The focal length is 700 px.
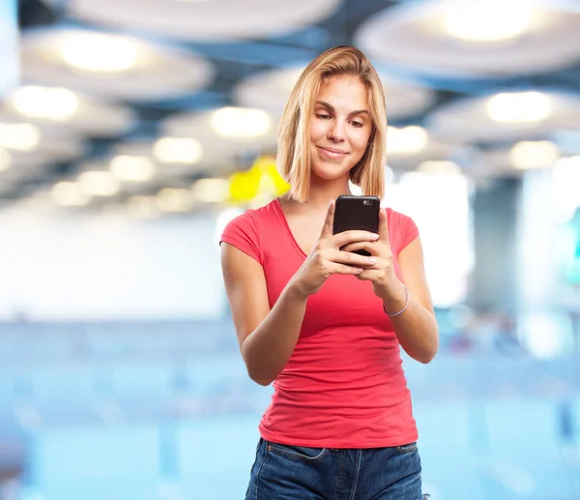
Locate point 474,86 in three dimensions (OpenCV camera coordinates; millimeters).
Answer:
(2687, -2384, 10148)

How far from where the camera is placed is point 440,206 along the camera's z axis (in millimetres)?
21172

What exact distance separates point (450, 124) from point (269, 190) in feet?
10.6

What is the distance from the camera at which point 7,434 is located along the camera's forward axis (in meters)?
5.24

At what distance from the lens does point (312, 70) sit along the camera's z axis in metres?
1.23

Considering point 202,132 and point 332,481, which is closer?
point 332,481

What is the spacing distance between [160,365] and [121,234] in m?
23.4

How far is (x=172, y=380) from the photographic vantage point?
20.6ft

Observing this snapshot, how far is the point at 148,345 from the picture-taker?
387 inches

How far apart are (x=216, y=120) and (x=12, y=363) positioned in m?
6.12

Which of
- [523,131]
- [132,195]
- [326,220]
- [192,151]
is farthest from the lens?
[132,195]

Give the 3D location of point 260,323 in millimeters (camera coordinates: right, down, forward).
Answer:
(-50, 125, 1179)

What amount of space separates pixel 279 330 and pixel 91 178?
20.0m

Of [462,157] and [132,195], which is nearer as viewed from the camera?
[462,157]

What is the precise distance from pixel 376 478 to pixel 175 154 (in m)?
14.5

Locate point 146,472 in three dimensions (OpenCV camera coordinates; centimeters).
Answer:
(-62, 95, 299)

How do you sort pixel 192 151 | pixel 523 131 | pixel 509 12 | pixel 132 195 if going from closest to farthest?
1. pixel 509 12
2. pixel 523 131
3. pixel 192 151
4. pixel 132 195

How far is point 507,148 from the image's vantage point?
47.6ft

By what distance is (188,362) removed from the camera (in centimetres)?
649

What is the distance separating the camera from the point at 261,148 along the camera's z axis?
14.0 metres

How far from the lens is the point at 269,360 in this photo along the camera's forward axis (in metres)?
1.16

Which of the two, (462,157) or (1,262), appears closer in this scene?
(462,157)

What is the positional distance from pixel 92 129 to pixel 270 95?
186 inches
